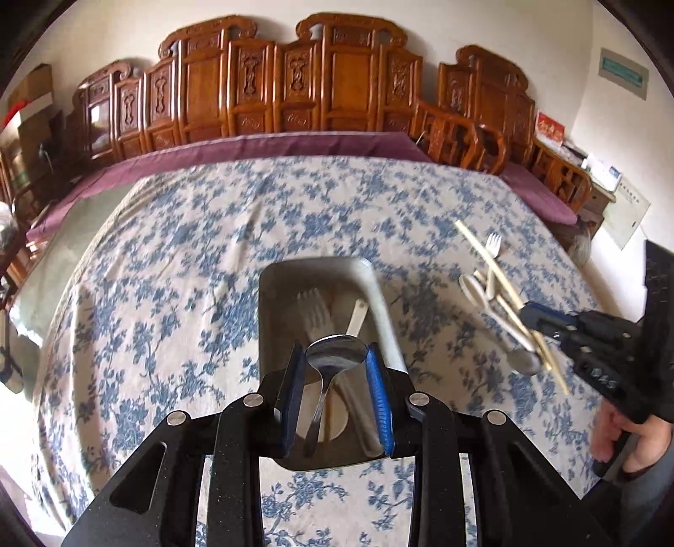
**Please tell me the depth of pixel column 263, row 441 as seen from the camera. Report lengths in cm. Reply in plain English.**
Relative to the camera, pixel column 263, row 441 sits at a depth of 6.7 cm.

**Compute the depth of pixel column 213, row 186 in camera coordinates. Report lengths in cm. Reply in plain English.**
From the lens, pixel column 213, row 186 is about 48.6 cm away.

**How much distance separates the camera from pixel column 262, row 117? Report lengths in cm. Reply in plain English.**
Relative to the camera, pixel column 262, row 117 sits at a depth of 100.1 cm.

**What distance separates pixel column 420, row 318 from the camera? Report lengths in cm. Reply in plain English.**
Pixel column 420, row 318 has a depth from the camera of 31.0 cm.

